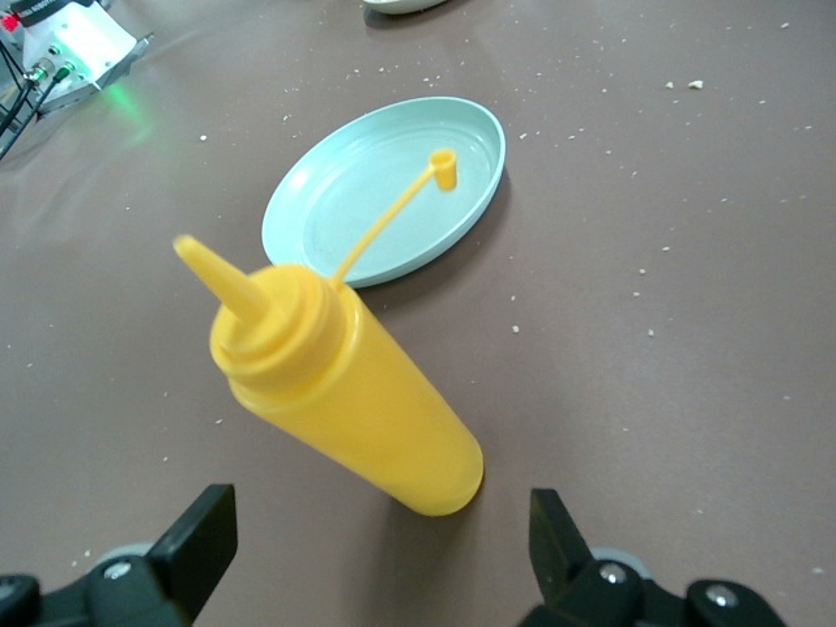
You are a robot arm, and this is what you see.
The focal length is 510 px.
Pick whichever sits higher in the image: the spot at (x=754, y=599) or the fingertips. In the image, the fingertips appear higher than the spot at (x=754, y=599).
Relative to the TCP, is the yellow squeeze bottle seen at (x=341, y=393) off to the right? no
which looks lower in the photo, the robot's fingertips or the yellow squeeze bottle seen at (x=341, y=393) In the photo, the robot's fingertips appear lower than the yellow squeeze bottle seen at (x=341, y=393).
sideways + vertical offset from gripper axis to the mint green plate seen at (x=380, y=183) Shift 2.0 centimeters left and 13.8 centimeters up.
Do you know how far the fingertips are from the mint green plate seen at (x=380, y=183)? Something like 30.4 centimeters.
